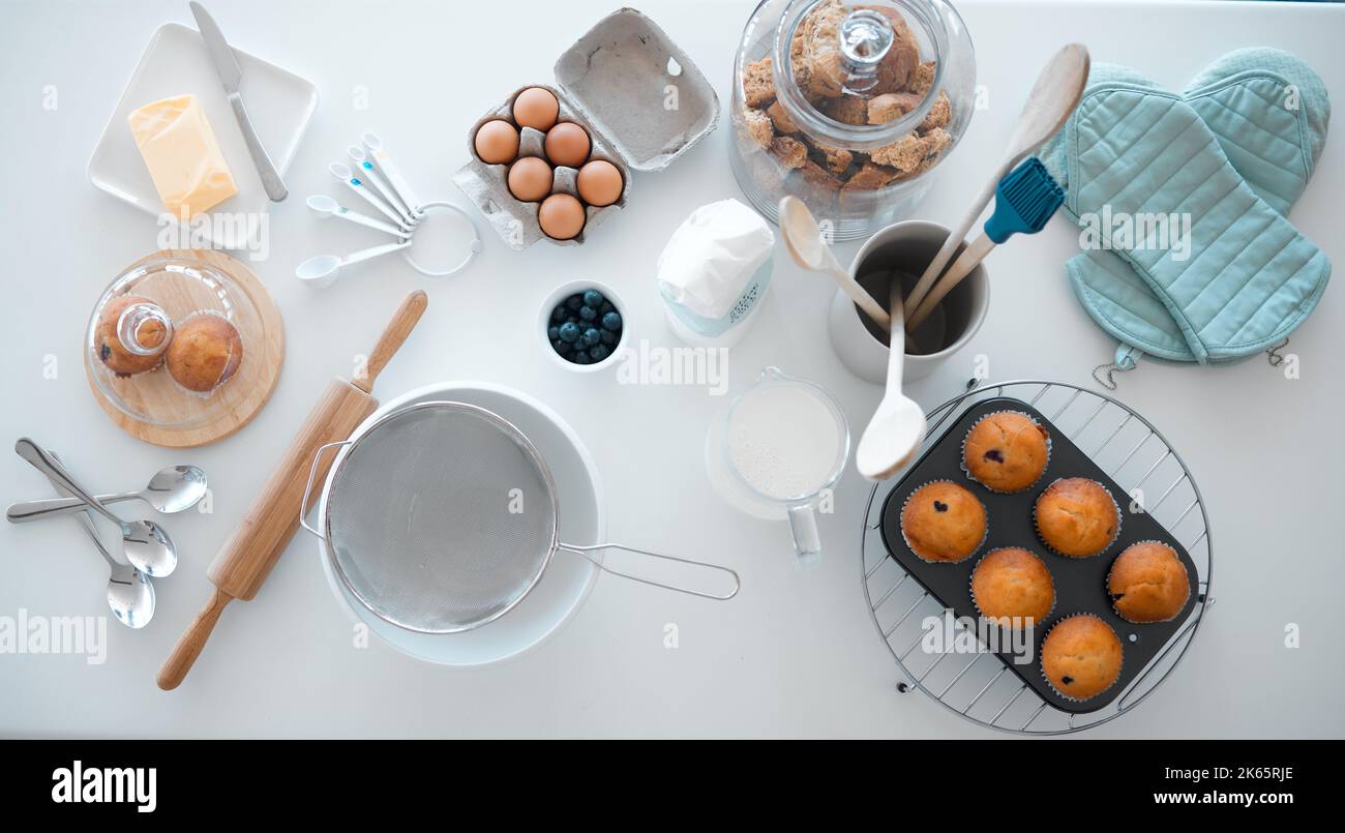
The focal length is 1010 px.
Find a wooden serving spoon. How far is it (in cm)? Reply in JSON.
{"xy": [1022, 146], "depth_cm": 69.5}
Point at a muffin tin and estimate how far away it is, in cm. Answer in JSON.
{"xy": [1023, 534], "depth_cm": 88.0}
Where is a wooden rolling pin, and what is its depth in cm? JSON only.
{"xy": [288, 494], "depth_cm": 88.0}
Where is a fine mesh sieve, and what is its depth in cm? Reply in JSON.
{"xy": [447, 518], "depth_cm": 85.4}
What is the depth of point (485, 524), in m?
0.853
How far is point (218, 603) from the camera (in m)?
0.874
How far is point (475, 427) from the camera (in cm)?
83.7
